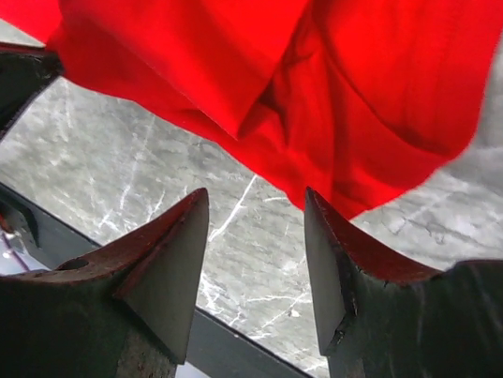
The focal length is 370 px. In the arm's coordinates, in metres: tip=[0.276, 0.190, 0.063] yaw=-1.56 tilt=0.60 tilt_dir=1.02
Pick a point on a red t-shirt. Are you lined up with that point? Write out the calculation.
Red t-shirt: at (243, 22)
Going straight down, the gripper lands at: (292, 157)
Offset right in the image ≈ -0.019 m
Offset up in the image ≈ 0.061 m
Image right, in the arm's axes = (cos(yaw), sin(yaw)) = (cos(-1.56), sin(-1.56)) = (0.011, -1.000)
Image up, in the arm's axes = (-sin(yaw), cos(yaw)) = (1.000, 0.011)
Move = offset right · image right + offset up · image up = -0.019 · (0.011, -1.000) + 0.061 · (1.000, 0.011) = (0.061, 0.020) m
Goal = tip + move = (0.276, 0.190) + (0.061, 0.020) = (0.337, 0.210) m
Distance to move = √(0.061² + 0.020²) = 0.064 m
Lined up (within 0.02 m)? 0.064 ≥ 0.02, so no
